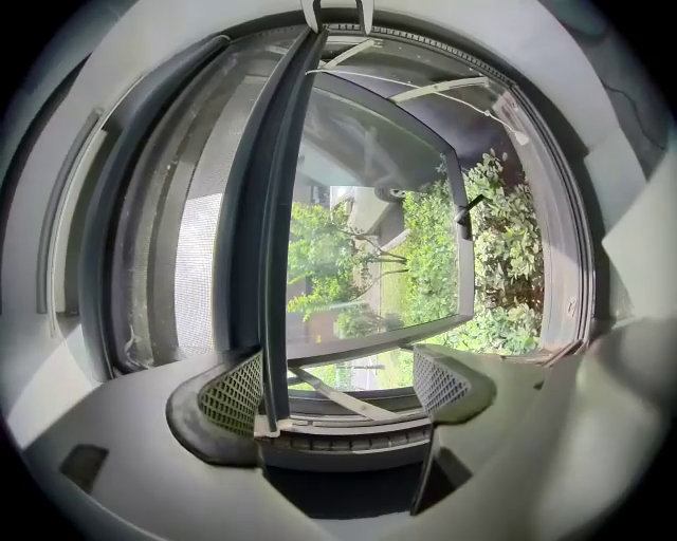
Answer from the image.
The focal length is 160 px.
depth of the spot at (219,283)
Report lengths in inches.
3.8 inches

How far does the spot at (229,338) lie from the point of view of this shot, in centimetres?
9.3 centimetres

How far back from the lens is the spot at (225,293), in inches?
3.7 inches

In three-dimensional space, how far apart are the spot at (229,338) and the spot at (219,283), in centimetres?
3.9 centimetres

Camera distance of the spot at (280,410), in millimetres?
96 millimetres

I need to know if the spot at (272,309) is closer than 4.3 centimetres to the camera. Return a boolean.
false

